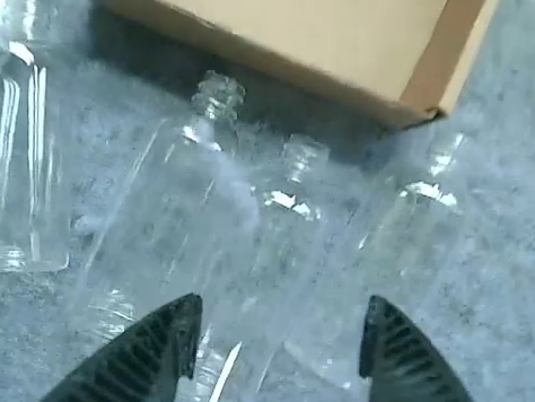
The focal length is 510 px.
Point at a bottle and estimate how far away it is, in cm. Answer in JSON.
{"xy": [404, 236], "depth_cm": 22.5}
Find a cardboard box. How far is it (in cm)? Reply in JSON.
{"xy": [374, 27], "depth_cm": 22.8}
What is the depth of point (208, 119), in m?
0.203
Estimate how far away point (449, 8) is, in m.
0.223
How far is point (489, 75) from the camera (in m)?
0.230
